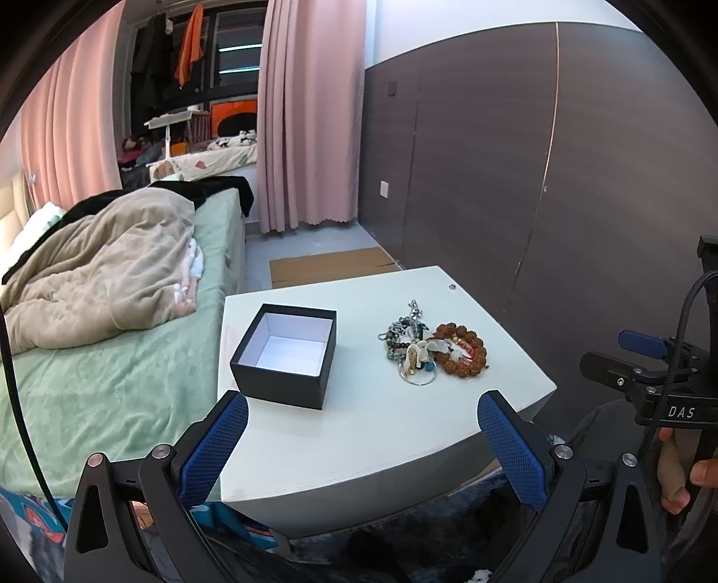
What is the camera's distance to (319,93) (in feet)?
4.205

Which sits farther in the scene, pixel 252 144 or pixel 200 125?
pixel 200 125

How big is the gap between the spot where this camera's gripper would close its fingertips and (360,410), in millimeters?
191

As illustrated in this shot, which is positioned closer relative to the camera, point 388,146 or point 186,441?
point 186,441

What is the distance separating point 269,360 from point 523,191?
785 mm

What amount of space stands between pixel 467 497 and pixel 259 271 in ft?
4.538

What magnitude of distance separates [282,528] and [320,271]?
1.232 m

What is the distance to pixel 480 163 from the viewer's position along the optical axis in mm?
778

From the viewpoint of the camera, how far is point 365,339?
402mm

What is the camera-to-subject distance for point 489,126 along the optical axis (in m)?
0.679

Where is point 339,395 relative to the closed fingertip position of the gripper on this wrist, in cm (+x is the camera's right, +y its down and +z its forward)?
(-2.6, 6.6, 19.0)

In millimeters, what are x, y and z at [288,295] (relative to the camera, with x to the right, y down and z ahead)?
(-130, -29, 481)

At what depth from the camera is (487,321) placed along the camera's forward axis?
1.434ft

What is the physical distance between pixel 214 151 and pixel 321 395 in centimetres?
181.6

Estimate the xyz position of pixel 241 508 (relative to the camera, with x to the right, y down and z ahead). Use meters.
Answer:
(-0.126, 0.206, 0.216)

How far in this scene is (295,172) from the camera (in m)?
1.559

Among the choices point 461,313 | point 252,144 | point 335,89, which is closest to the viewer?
point 461,313

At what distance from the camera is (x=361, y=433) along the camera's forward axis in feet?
0.917

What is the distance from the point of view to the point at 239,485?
0.215 m

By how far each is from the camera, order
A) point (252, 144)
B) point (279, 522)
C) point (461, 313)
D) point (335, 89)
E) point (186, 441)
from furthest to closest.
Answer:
point (252, 144) > point (335, 89) > point (461, 313) > point (279, 522) > point (186, 441)

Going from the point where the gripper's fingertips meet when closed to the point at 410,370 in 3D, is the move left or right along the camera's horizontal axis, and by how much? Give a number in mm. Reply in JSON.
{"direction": "right", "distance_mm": 65}

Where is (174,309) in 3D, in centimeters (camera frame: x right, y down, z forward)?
(-33.0, -0.4, 40.7)

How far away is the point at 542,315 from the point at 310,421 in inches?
27.91

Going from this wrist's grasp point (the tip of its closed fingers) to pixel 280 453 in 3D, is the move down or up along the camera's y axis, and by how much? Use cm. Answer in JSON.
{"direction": "down", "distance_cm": 11.3}

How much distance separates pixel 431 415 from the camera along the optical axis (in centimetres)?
29.8

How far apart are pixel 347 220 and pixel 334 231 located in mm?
118
